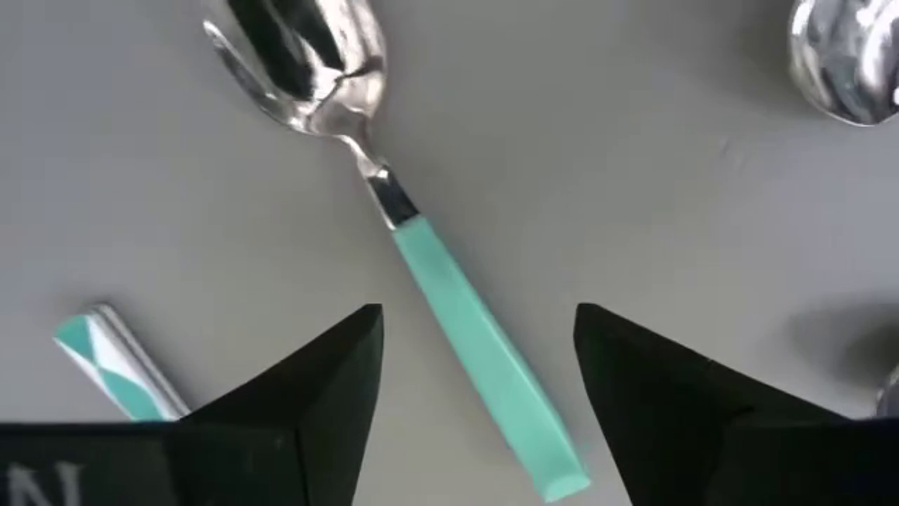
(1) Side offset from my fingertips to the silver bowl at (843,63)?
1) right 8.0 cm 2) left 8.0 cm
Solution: 1) right 8.0 cm
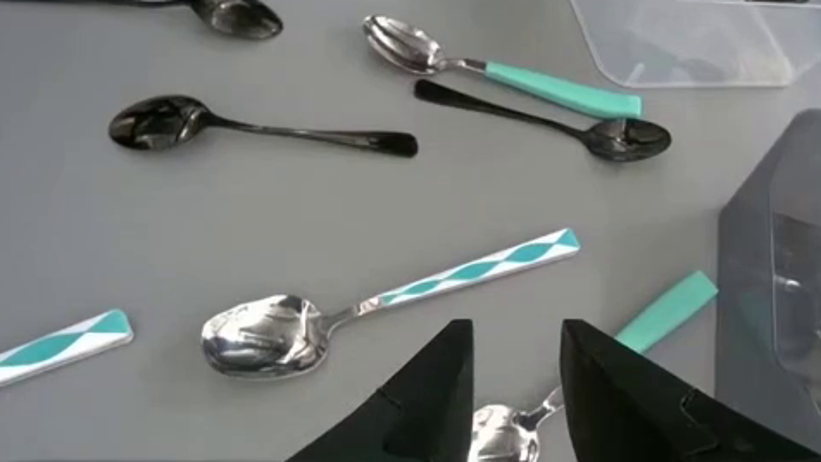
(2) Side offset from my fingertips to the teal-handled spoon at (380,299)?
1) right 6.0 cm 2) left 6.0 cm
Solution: 2) left 6.0 cm
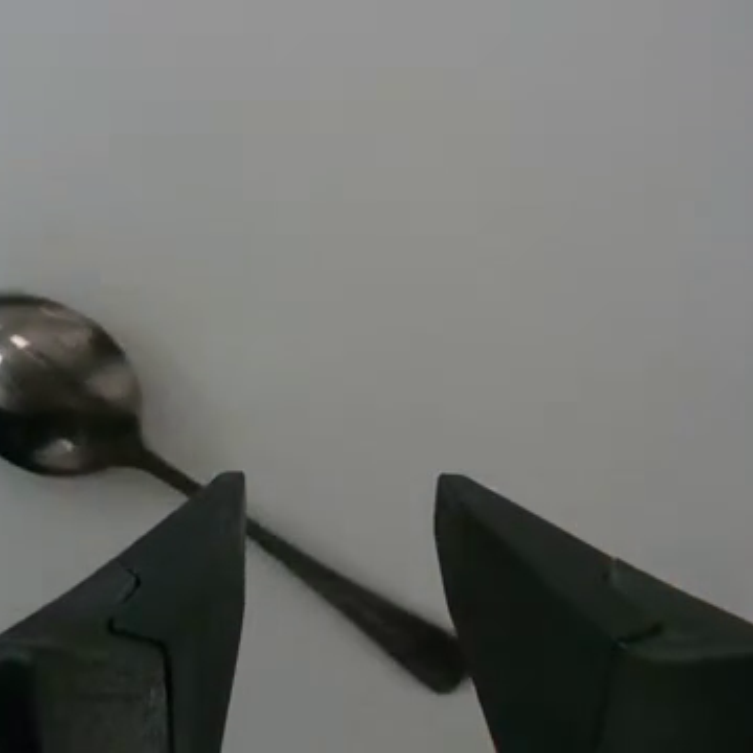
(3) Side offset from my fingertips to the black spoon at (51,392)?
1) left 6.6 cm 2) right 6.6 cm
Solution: 1) left 6.6 cm
